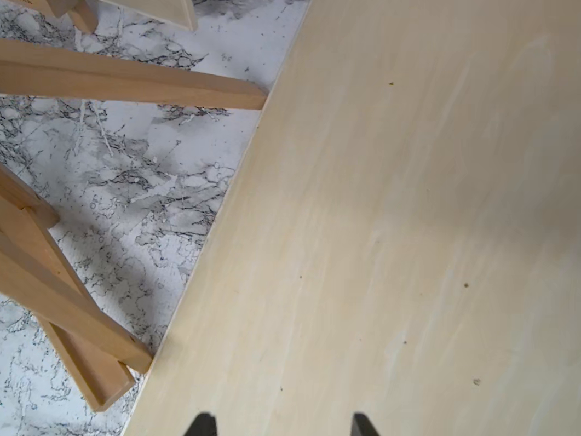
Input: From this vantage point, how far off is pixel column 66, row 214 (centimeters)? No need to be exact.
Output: That's 34 centimeters.
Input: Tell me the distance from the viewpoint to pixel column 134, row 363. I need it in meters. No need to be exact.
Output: Looks like 0.27 meters.
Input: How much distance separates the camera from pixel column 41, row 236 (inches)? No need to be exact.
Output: The depth is 12 inches.
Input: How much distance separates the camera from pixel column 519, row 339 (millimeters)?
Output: The depth is 241 millimeters.
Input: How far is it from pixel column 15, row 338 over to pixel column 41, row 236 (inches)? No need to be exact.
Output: Close to 4 inches.
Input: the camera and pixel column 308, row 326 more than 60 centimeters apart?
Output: no
